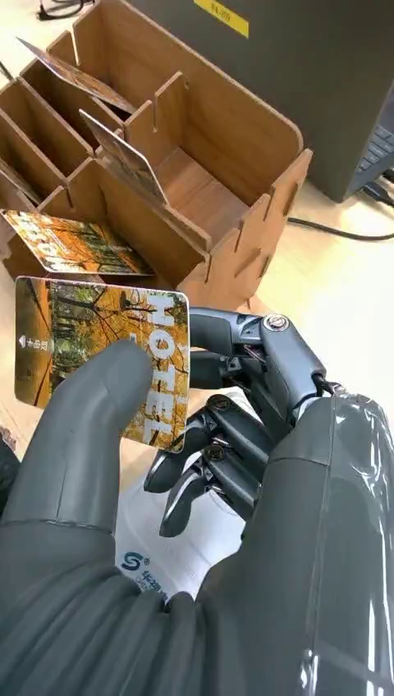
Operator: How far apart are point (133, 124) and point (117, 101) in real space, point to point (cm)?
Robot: ~6.0 centimetres.
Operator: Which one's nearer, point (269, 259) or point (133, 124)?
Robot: Point (133, 124).
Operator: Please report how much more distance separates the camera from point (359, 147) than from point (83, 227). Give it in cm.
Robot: ~6.8 centimetres.
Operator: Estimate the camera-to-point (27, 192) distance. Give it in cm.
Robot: ~24.3 centimetres.
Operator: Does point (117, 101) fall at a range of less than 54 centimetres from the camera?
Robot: Yes.
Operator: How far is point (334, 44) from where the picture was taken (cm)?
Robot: ~26.2 centimetres.
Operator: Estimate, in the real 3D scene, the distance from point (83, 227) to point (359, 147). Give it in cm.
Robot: ~24.8 centimetres.
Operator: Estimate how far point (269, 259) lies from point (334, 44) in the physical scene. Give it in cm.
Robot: ~16.5 centimetres.
